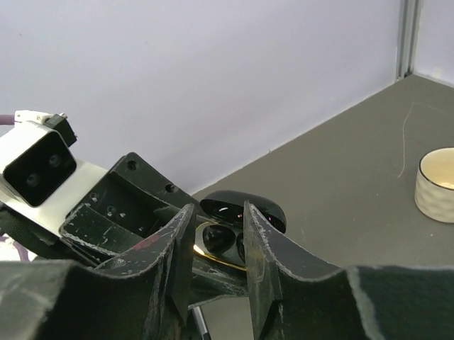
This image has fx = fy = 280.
Left of the end effector or right of it, where's the cream mug?
Answer: right
I'd like the distance from the camera to the cream mug.
Answer: 15.6 inches
